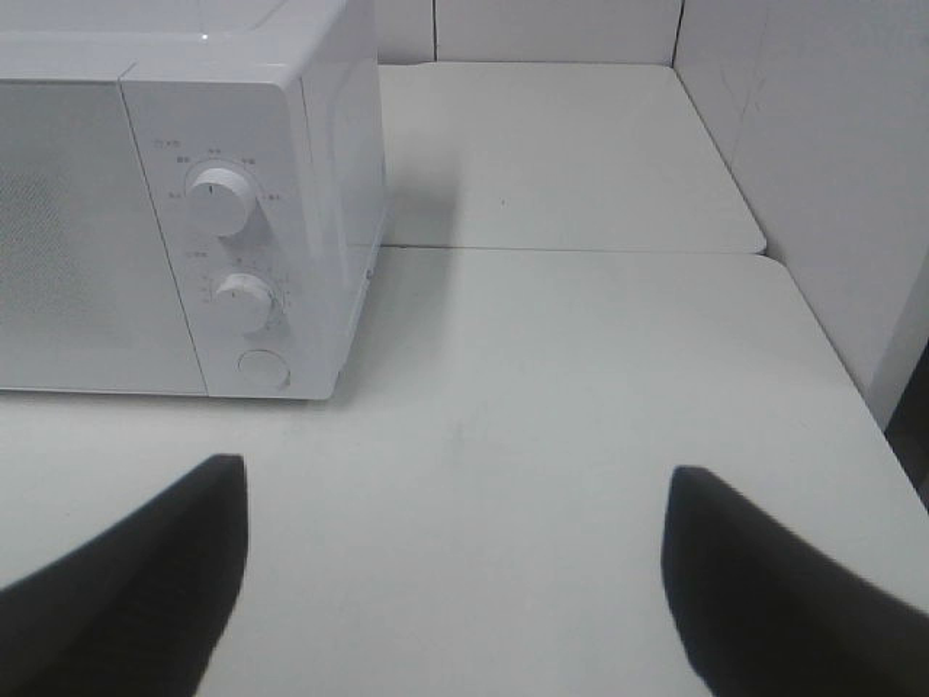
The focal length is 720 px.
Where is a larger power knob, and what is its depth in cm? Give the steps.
Location: (221, 195)
Opposite edges: (205, 231), (235, 171)
Apparent span = sqrt((235 - 205)**2 + (231 - 171)**2) = 67 px
Real span ~ 4.0 cm
Depth = focal length * real span / apparent span = 720 * 4.0 / 67 = 43.0 cm
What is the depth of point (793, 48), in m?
0.678
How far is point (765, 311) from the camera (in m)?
0.634
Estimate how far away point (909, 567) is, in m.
0.437
